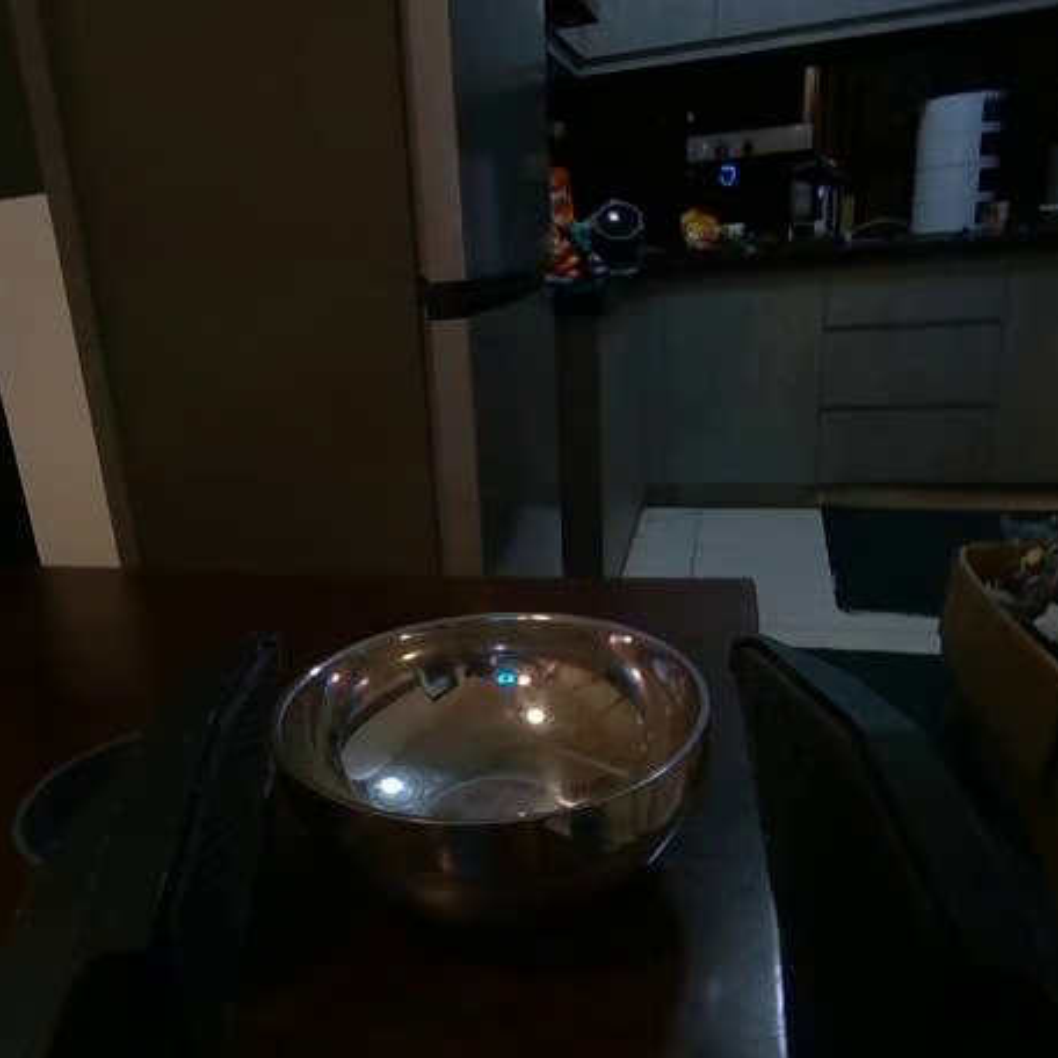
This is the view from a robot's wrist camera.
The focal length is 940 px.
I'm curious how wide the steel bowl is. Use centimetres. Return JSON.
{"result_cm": 14.5}
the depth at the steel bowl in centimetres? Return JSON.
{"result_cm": 38.9}
